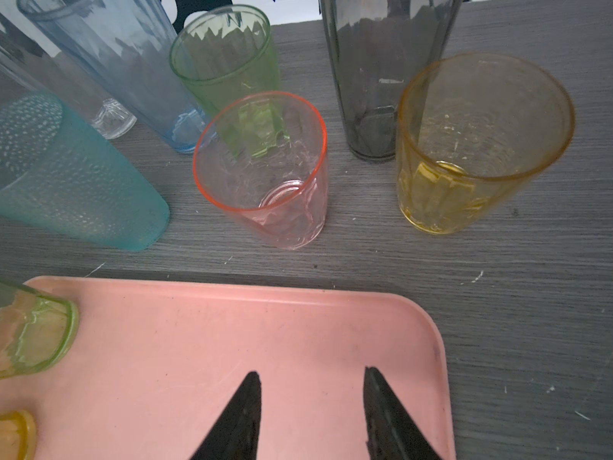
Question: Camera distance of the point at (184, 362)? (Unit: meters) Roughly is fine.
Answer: 0.20 m.

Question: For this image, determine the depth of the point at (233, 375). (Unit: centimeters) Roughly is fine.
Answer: 19 cm.

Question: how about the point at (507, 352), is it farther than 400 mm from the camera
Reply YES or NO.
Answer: NO.

